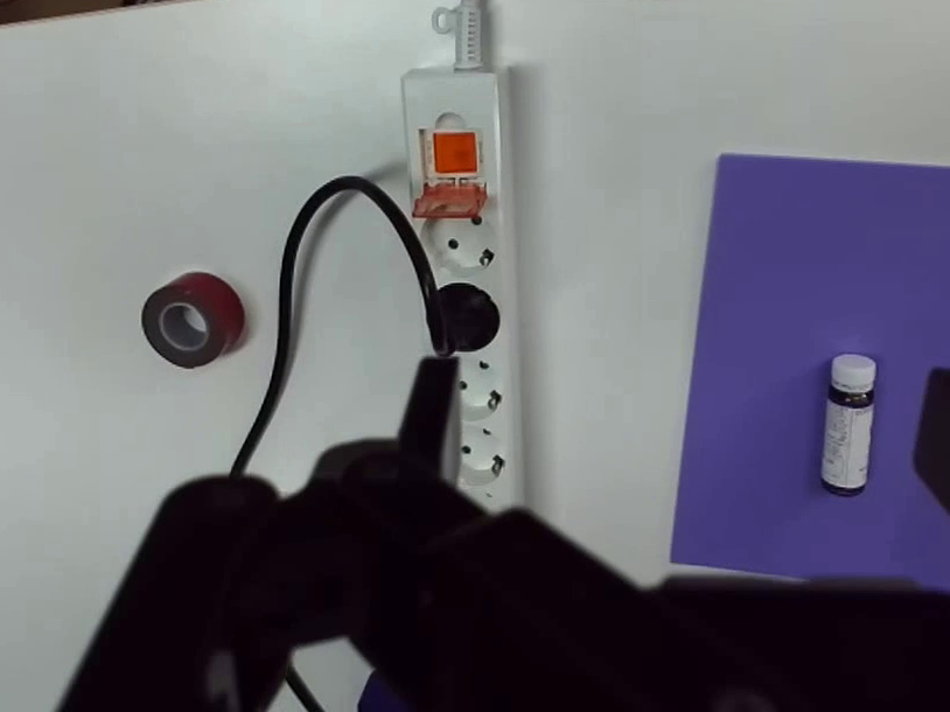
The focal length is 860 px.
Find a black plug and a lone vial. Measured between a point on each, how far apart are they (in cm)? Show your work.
Black plug: pixel (469, 315), depth ≈ 44.7 cm
Lone vial: pixel (847, 425), depth ≈ 46.2 cm
Difference across the image ≈ 21.2 cm
Depth difference = 46.2 - 44.7 = 1.5 cm
Total distance = √(difference across the image² + depth difference²) = √(21.2² + 1.5²) = 21.3 cm
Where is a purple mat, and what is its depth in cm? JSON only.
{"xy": [891, 257], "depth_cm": 45.2}
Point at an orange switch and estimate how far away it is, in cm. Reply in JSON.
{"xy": [455, 153], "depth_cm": 42.6}
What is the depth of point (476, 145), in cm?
42.3
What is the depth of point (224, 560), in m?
0.096
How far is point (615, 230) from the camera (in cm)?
46.7
